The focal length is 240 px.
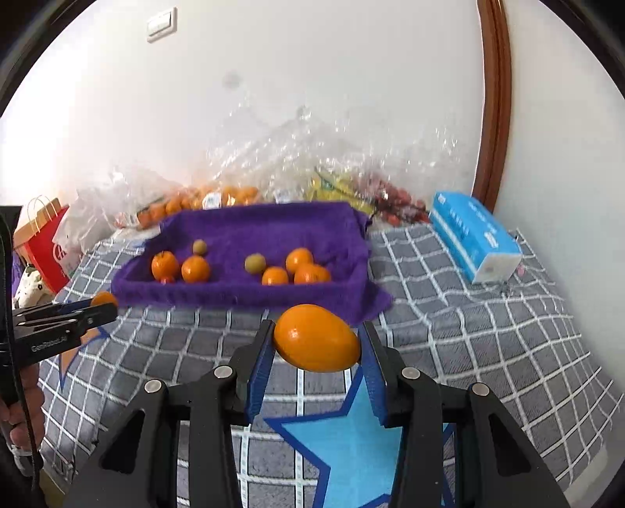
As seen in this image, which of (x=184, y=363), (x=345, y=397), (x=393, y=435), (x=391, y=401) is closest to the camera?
(x=391, y=401)

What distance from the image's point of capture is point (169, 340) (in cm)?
22.8

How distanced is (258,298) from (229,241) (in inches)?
6.53

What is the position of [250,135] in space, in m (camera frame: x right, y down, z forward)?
(-0.135, -0.265, 0.424)

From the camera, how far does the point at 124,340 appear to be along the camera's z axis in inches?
8.58

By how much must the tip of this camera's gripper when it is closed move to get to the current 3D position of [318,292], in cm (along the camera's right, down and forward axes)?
(0.1, -1.0, 11.6)

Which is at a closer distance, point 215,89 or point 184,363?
point 184,363

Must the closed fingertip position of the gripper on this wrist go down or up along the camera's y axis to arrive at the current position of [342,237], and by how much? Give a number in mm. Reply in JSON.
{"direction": "up", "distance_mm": 78}

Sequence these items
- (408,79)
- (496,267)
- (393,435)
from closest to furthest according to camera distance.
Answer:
(393,435) < (496,267) < (408,79)

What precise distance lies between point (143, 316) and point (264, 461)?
23.8 cm

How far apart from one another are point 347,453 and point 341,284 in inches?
6.34

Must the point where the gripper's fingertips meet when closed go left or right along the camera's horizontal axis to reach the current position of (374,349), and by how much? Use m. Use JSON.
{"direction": "right", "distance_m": 0.022}

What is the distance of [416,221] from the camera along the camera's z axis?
39.9 centimetres

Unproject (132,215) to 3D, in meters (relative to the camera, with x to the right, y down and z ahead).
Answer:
(-0.412, -0.113, 0.411)

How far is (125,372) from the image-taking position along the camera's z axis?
183 millimetres

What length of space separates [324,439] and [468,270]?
26.9 cm

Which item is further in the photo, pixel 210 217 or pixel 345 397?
pixel 210 217

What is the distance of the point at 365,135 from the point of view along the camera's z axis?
334 millimetres

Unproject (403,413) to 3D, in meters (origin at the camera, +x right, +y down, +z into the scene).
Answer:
(0.027, 0.046, 0.062)

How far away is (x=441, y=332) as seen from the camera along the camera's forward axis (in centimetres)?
21.0

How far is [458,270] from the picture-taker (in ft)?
0.944

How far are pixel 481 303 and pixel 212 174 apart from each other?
53.0 cm

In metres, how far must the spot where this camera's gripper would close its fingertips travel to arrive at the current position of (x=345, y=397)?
0.096

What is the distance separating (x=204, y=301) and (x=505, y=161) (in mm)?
681

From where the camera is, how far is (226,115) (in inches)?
16.95

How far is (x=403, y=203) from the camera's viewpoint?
410 millimetres

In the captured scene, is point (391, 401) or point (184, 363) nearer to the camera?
point (391, 401)
